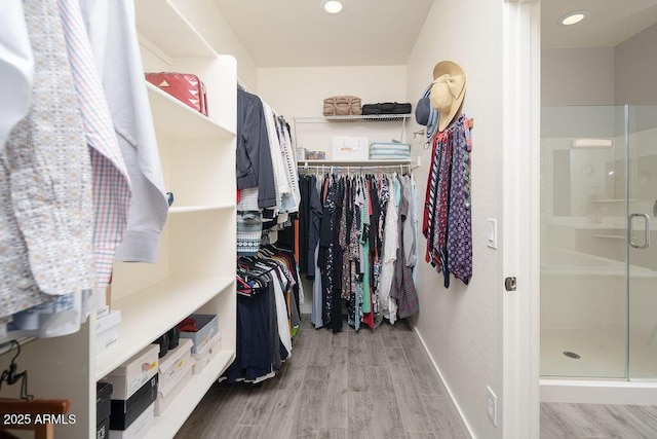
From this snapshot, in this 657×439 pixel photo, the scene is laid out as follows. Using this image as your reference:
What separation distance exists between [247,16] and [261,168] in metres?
1.41

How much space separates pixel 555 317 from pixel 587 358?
1.24 feet

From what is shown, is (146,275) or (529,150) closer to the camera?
(529,150)

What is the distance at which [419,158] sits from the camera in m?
2.29

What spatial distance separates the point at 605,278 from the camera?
7.47ft

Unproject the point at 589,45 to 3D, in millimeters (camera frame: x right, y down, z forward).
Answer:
(2283, -1516, 2346)

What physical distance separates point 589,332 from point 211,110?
327 centimetres

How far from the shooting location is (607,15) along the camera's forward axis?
1975 mm

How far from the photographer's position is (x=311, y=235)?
2395 millimetres

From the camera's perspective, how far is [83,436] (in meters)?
0.64

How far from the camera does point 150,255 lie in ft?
2.02

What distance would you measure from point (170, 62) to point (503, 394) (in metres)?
2.09

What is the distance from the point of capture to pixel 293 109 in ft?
9.32

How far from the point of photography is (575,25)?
209 cm

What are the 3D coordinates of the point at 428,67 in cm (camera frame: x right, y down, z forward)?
(75, -114, 201)

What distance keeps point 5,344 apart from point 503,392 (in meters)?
1.46

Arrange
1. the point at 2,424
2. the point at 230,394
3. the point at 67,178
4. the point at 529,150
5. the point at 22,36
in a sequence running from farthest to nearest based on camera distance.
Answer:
the point at 230,394 → the point at 529,150 → the point at 2,424 → the point at 67,178 → the point at 22,36

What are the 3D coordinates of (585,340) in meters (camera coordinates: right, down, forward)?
(2.06, 0.97, 2.15)

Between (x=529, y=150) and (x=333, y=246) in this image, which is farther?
(x=333, y=246)

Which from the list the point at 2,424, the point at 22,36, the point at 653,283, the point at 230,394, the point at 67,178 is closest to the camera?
the point at 22,36

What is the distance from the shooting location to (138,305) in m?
1.12

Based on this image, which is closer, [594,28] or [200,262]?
[200,262]

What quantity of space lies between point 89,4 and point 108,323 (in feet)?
2.65
